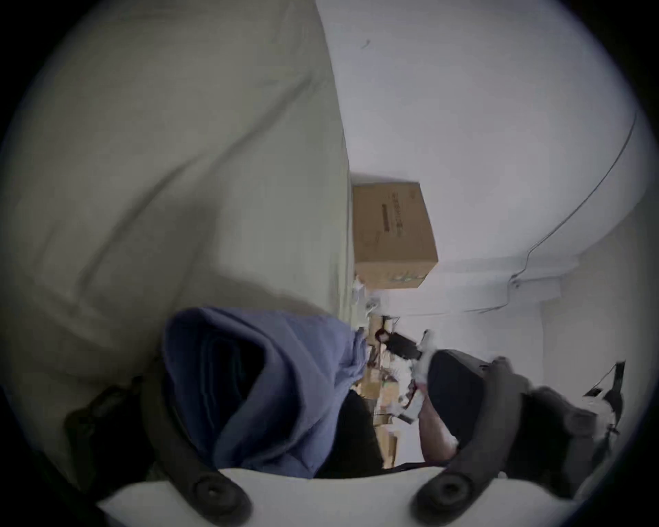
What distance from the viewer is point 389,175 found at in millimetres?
1208

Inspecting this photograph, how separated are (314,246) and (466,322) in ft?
12.837

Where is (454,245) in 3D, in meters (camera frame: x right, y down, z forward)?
(1.490, -0.223, 2.021)

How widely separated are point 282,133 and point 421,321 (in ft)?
12.003

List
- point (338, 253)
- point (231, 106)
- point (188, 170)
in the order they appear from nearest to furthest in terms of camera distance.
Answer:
point (188, 170) → point (231, 106) → point (338, 253)

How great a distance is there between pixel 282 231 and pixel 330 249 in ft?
0.835

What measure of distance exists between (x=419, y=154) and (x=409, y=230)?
19.45 inches

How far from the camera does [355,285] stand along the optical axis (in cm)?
88.5

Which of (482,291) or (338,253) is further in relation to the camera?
(482,291)

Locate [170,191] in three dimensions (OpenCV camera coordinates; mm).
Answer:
(-68, -31, 61)

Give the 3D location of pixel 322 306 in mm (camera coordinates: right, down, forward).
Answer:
(-13, 74, 336)

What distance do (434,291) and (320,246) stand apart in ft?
11.330

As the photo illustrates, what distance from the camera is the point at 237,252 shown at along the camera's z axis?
0.113 meters

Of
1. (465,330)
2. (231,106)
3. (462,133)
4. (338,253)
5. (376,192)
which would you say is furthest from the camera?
(465,330)

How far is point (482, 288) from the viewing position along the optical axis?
2.990 m

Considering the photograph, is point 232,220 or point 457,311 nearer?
point 232,220

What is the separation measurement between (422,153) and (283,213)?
1199 mm

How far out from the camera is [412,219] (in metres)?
1.098

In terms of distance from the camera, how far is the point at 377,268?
1129 millimetres

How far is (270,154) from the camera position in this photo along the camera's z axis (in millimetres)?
156

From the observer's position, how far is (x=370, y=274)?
1230 mm

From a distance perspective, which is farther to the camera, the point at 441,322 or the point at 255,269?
the point at 441,322

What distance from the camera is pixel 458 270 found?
105.72 inches
